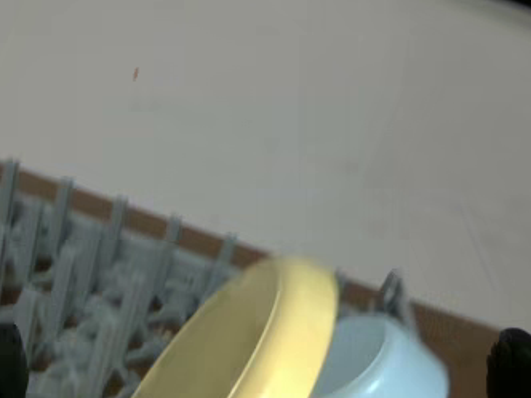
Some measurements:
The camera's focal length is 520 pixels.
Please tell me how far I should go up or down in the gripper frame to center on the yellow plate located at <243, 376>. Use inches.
3.5 inches down.
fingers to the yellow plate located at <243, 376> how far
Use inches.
4.6 inches.
